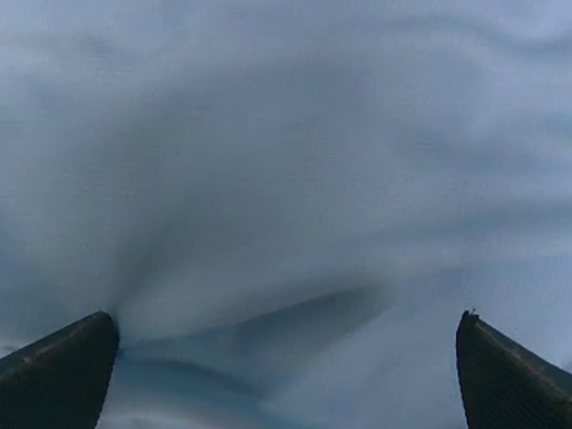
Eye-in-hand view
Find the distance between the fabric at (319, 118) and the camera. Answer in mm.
152 millimeters
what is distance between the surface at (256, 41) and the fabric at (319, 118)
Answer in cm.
2.4 centimeters
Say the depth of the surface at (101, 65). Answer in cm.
14.2 centimeters
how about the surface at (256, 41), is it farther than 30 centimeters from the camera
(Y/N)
N
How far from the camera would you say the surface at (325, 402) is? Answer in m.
0.167 meters
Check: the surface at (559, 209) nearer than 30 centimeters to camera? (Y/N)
Y
